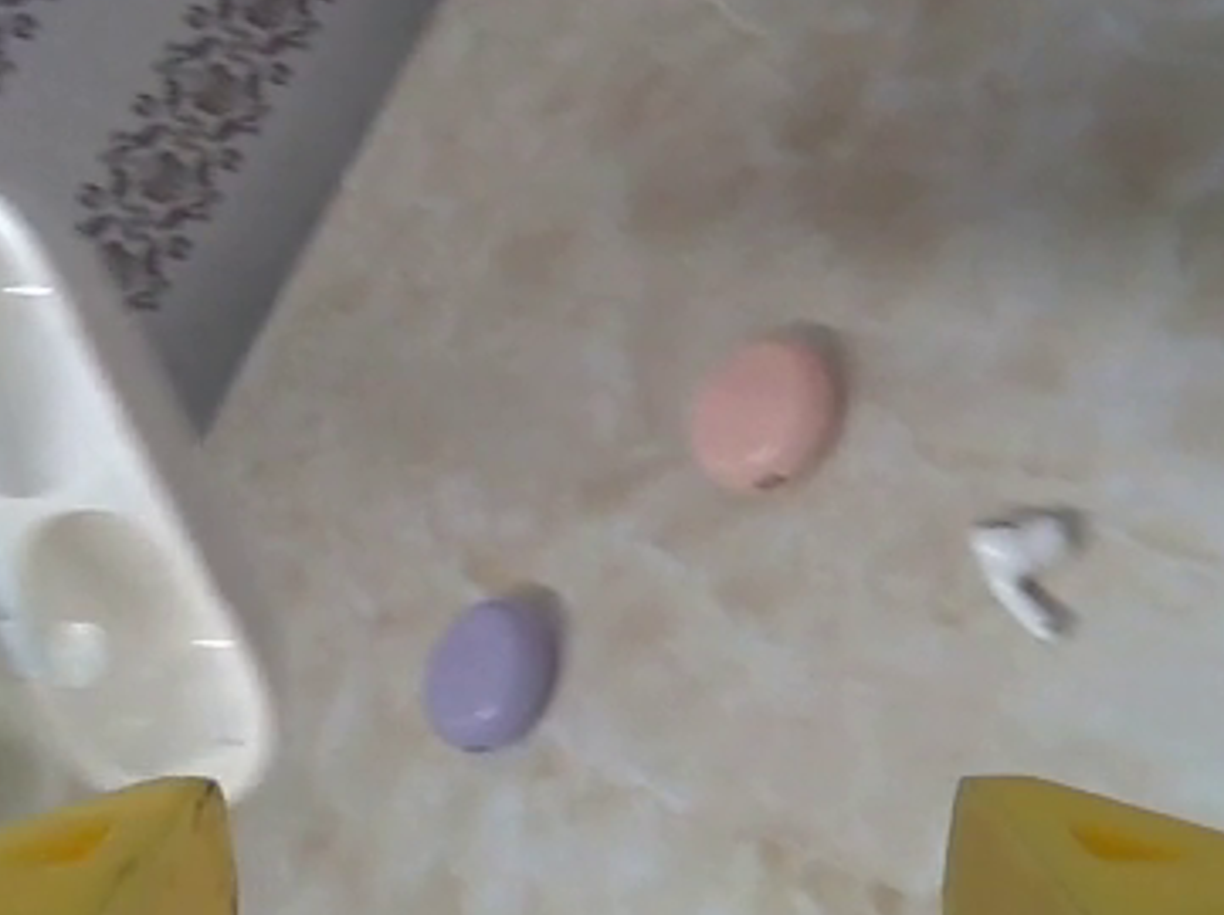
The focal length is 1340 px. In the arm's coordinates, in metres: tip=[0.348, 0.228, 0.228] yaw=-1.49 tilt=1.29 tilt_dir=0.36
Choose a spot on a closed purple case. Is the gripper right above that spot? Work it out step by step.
Closed purple case: at (489, 672)
Where the gripper would land: below the picture
Gap right in the picture ≈ -0.227 m
Gap up in the picture ≈ 0.170 m
Picture right, in the arm's axes = (cos(yaw), sin(yaw)) = (cos(-1.49), sin(-1.49)) = (0.081, -0.997)
Picture up, in the arm's axes = (-sin(yaw), cos(yaw)) = (0.997, 0.081)
Move = gap right · picture right + gap up · picture up = -0.227 · (0.081, -0.997) + 0.170 · (0.997, 0.081) = (0.151, 0.240) m
Goal = tip + move = (0.348, 0.228) + (0.151, 0.240) = (0.499, 0.468) m
Length of the move = √(0.151² + 0.240²) = 0.284 m
Lined up (within 0.02 m)? 0.284 ≥ 0.02, so no
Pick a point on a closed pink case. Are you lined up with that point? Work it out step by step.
Closed pink case: at (767, 408)
Where the gripper would land: below the picture
Gap right in the picture ≈ -0.109 m
Gap up in the picture ≈ 0.213 m
Picture right, in the arm's axes = (cos(yaw), sin(yaw)) = (cos(-1.49), sin(-1.49)) = (0.081, -0.997)
Picture up, in the arm's axes = (-sin(yaw), cos(yaw)) = (0.997, 0.081)
Move = gap right · picture right + gap up · picture up = -0.109 · (0.081, -0.997) + 0.213 · (0.997, 0.081) = (0.204, 0.126) m
Goal = tip + move = (0.348, 0.228) + (0.204, 0.126) = (0.552, 0.354) m
Length of the move = √(0.204² + 0.126²) = 0.240 m
Lined up (within 0.02 m)? 0.240 ≥ 0.02, so no
